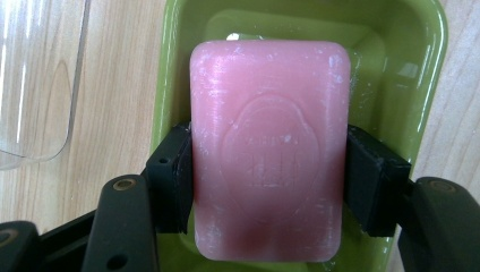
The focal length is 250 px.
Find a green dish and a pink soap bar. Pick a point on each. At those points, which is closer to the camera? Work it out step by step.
Green dish: pixel (391, 31), depth ≈ 8.8 cm
Pink soap bar: pixel (271, 84), depth ≈ 6.6 cm
Depths: 6.6 < 8.8
Closer: pink soap bar
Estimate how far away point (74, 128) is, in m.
0.132
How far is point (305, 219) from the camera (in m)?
0.075
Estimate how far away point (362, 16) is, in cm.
8.8
